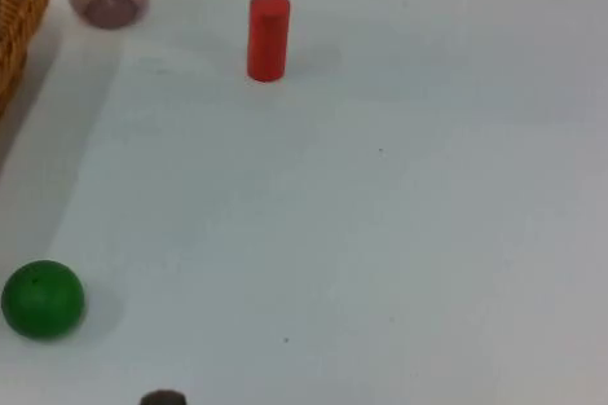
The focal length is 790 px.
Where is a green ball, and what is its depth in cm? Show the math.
Pixel: (42, 299)
Edge pixels: (14, 272), (73, 330)
Span in pixels = √((73 − 14)² + (330 − 272)²) = 83 px
Real span ≈ 4.5 cm
Distance from the camera = focal length × real span / span in pixels = 790 × 4.5 / 83 = 42.8 cm
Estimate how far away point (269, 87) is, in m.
0.591
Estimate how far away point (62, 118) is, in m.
0.564
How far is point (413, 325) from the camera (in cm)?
45.3
